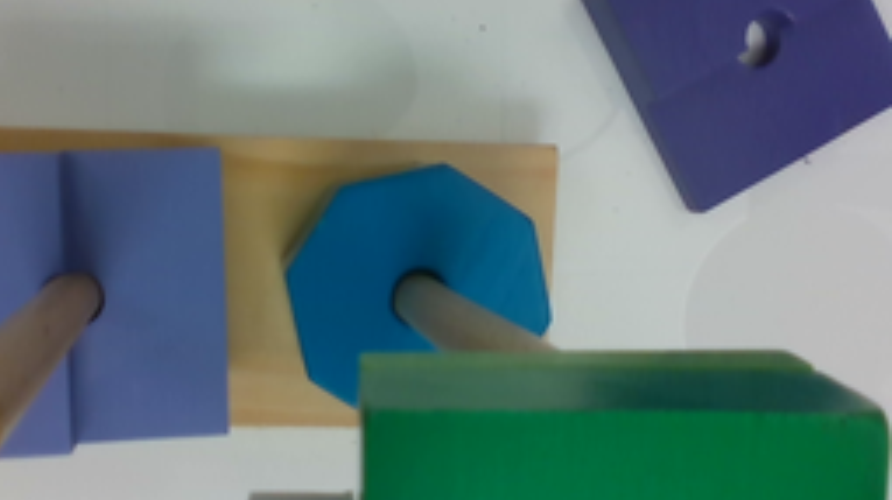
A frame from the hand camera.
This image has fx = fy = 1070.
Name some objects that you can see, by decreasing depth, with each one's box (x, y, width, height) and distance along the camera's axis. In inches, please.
blue heptagon block: [287, 164, 262, 242]; 11.3 in
blue block: [59, 147, 172, 297]; 11.0 in

